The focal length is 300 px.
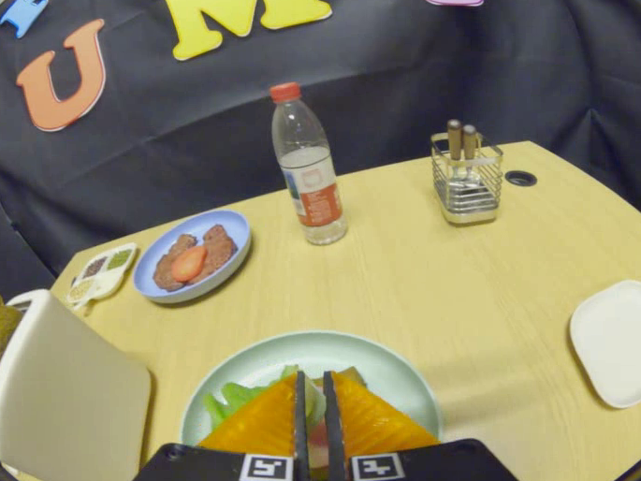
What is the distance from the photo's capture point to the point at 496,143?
66.7cm

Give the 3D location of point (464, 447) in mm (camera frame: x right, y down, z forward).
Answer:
(44, 72, 61)

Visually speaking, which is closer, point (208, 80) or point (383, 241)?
point (383, 241)

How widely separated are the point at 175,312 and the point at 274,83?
1.764 feet

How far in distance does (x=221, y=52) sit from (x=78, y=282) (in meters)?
0.63

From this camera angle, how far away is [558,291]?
0.24 metres

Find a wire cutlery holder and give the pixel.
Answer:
[467, 179]

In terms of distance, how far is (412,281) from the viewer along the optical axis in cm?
31.6

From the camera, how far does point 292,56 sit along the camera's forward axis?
0.52 metres

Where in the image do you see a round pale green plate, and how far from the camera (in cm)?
[404, 379], 19.7 cm

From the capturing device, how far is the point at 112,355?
8.33 inches

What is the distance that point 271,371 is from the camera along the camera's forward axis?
0.810ft

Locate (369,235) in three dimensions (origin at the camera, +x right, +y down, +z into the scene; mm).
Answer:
(65, -8, 402)

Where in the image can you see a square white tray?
(629, 342)

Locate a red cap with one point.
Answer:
(285, 93)

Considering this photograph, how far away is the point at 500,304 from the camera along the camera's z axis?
254 mm

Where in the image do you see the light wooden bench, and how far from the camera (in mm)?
(457, 296), 280 mm

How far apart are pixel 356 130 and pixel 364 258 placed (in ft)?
1.34

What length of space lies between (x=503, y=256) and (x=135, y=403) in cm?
42.8

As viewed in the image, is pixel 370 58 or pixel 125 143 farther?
pixel 125 143

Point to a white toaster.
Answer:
(68,397)

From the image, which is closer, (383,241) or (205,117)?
(383,241)

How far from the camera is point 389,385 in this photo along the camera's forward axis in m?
0.20
